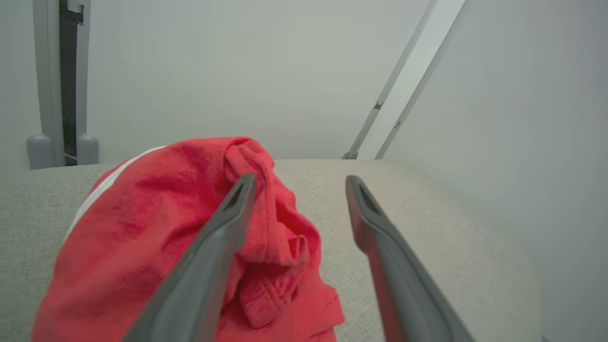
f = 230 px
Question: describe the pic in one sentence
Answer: Two grey gripper fingers reach over a crumpled red cloth item with a white stripe, lying on a light grey surface with pale panels behind.

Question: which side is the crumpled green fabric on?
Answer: The crumpled fabric is on the left, but it's red, not green.

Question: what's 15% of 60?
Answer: It's 9

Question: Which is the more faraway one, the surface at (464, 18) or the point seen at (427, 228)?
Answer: That would be the surface at (464, 18).

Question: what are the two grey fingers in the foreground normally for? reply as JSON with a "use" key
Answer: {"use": "gripping and picking up objects"}

